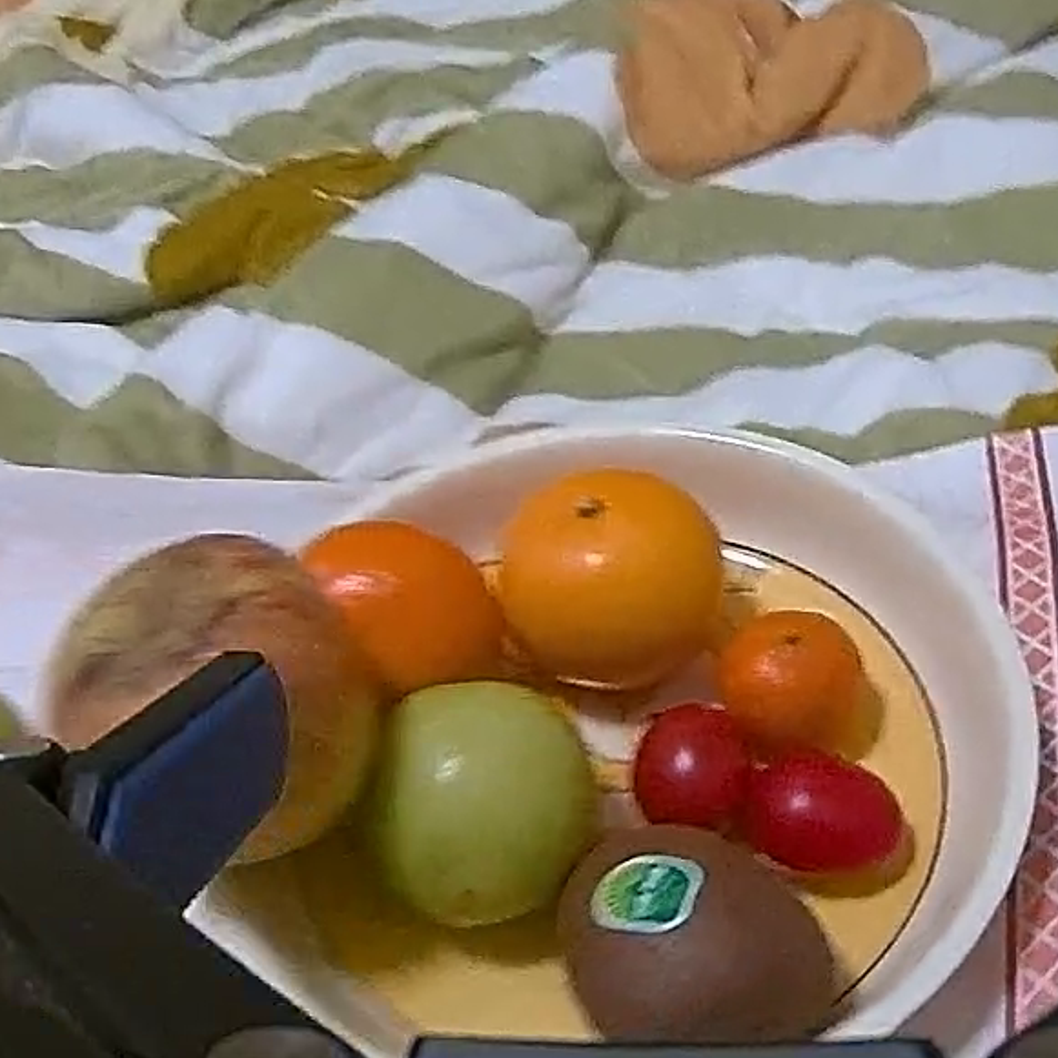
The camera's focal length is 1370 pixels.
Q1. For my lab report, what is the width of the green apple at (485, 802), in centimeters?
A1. Around 5.0 centimeters across.

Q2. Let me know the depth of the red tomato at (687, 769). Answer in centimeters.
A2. Roughly 29.8 centimeters.

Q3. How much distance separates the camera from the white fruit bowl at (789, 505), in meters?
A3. The white fruit bowl at (789, 505) sits about 0.369 meters away.

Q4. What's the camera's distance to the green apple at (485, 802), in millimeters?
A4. The camera is 274 millimeters from the green apple at (485, 802).

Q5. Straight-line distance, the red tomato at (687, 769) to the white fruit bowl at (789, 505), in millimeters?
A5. Estimated: 93 millimeters.

